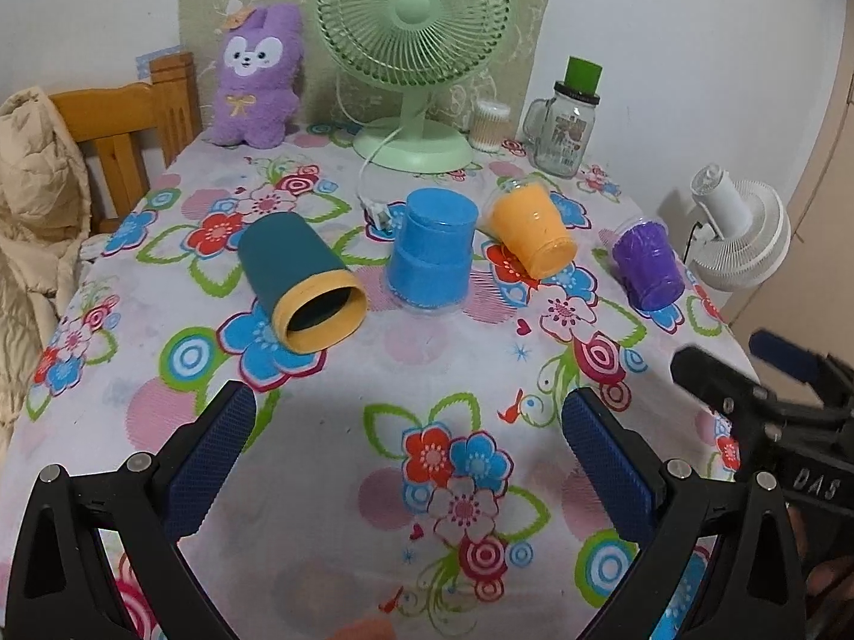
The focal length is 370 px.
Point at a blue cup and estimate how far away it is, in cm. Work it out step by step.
Pixel: (430, 264)
Opposite edges: (423, 308), (440, 188)
Size in pixels = sqrt((440 - 423)^2 + (308 - 188)^2) = 121 px
True size ≈ 9.3 cm
Depth = focal length * true size / size in pixels = 370 * 9.3 / 121 = 28.4 cm
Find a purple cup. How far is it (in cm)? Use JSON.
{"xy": [643, 256], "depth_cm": 31.4}
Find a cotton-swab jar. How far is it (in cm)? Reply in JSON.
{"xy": [490, 128], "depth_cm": 53.4}
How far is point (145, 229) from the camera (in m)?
0.329
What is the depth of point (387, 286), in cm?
30.8
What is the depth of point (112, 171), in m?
0.530
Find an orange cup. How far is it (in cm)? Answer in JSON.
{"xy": [523, 218], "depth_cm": 32.2}
